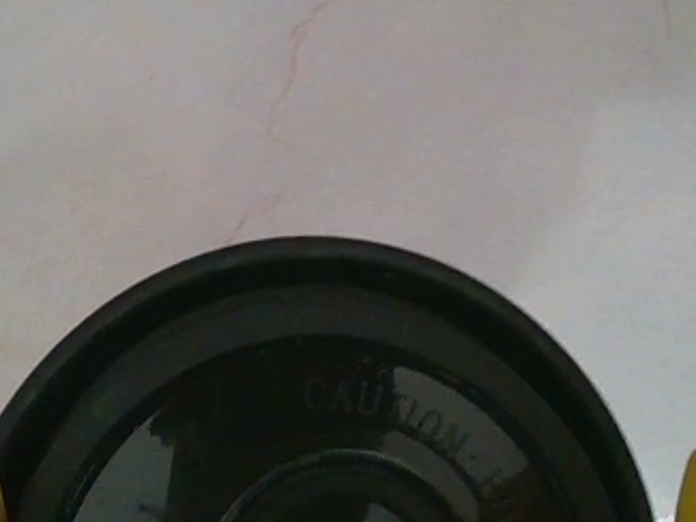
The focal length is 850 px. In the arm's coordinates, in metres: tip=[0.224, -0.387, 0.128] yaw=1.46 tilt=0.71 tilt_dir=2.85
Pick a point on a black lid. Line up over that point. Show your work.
Black lid: pixel (325, 505)
Where the gripper would land: (333, 490)
Offset right in the picture ≈ -0.001 m
Offset up in the picture ≈ -0.002 m
Picture right, in the arm's axes = (cos(yaw), sin(yaw)) = (cos(1.46), sin(1.46)) = (0.111, 0.994)
Picture up, in the arm's axes = (-sin(yaw), cos(yaw)) = (-0.994, 0.111)
Move = offset right * picture right + offset up * picture up = -0.001 * (0.111, 0.994) + (-0.002) * (-0.994, 0.111) = (0.002, -0.001) m
Goal = tip + move = (0.224, -0.387) + (0.002, -0.001) = (0.226, -0.388) m
Distance to move = sqrt(0.002^2 + (-0.001)^2) = 0.002 m
Lined up before moving (within 0.02 m)? 0.002 < 0.02, so yes
